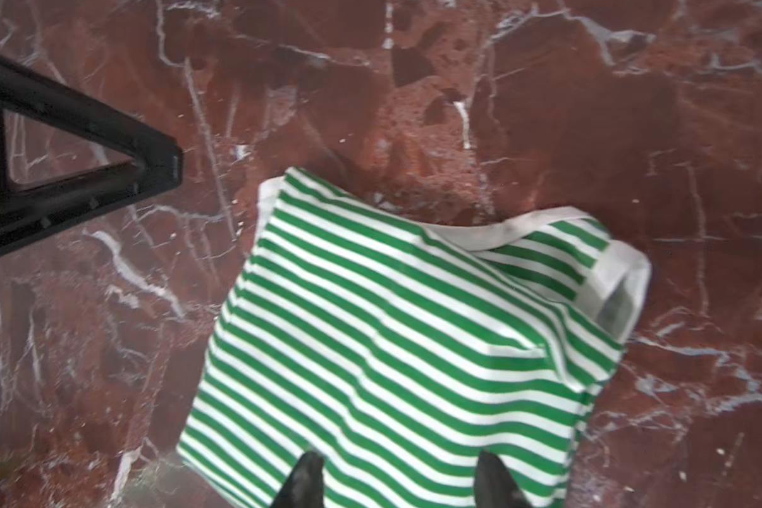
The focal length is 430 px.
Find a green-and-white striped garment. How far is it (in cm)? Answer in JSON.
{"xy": [406, 344], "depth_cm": 18.8}
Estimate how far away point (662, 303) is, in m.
0.198
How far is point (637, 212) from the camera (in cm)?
20.6
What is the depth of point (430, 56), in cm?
25.2
